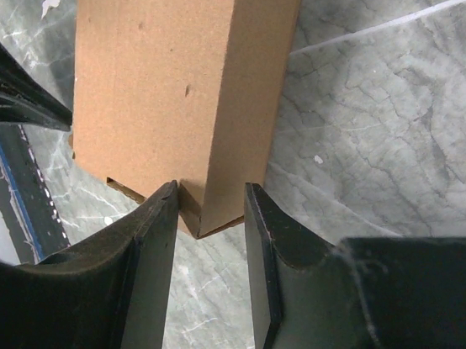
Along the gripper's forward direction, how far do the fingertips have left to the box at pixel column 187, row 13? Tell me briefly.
About 39 mm along the axis.

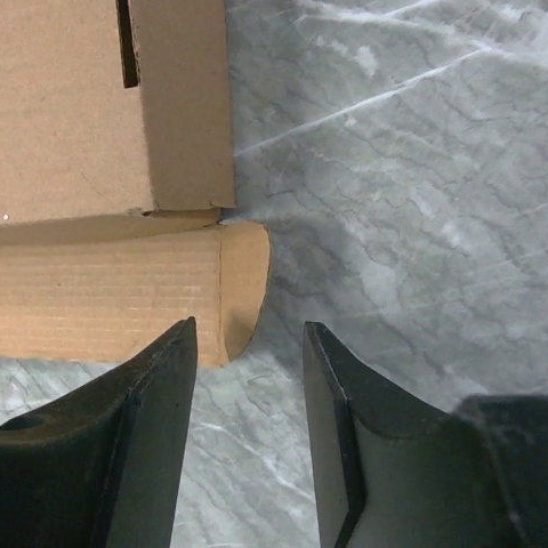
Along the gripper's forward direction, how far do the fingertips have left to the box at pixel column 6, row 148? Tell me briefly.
About 28 mm along the axis.

